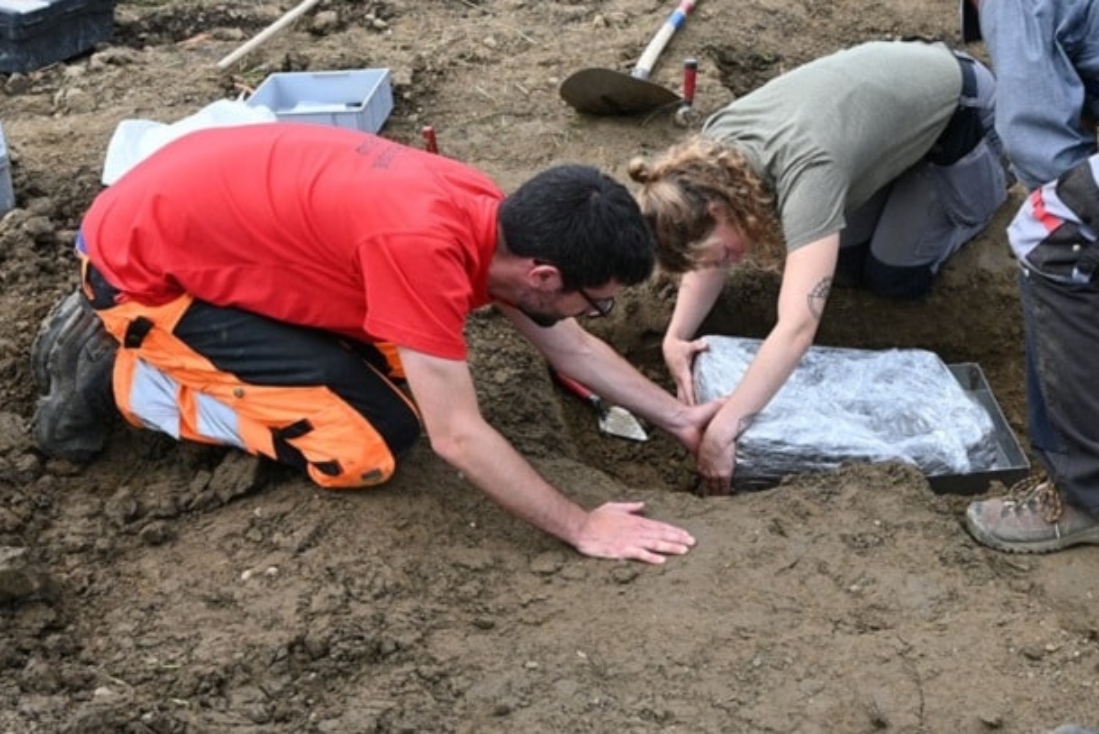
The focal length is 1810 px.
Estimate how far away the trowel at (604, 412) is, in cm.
407.8
